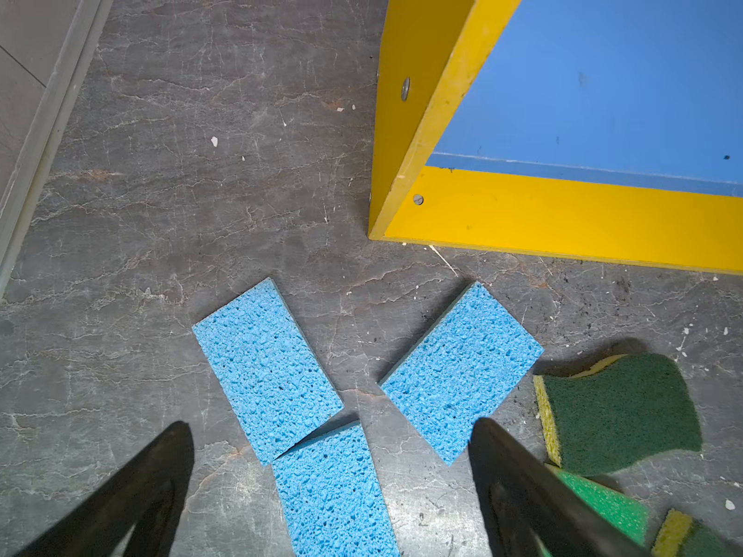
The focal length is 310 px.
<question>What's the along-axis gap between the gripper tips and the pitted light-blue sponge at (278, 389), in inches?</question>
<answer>4.7</answer>
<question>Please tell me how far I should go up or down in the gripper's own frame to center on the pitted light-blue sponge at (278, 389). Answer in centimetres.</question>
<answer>down 10.8</answer>
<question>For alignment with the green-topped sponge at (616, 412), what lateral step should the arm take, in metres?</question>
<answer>right 0.222</answer>
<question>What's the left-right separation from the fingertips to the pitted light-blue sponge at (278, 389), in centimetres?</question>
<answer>left 4.3</answer>
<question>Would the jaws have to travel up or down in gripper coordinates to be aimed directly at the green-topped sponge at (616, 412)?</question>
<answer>down</answer>
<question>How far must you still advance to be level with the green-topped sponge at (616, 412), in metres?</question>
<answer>0.106</answer>
